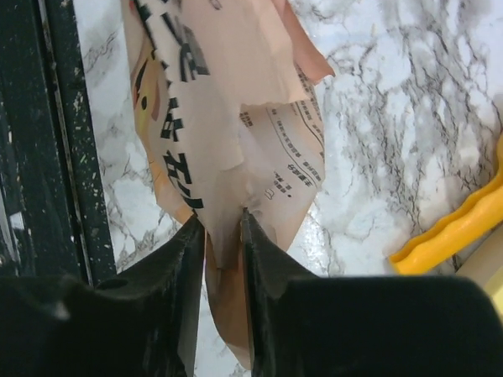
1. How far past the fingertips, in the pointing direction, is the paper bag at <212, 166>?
About 0.4 in.
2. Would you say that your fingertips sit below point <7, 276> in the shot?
No.
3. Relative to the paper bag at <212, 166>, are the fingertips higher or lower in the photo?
Lower.
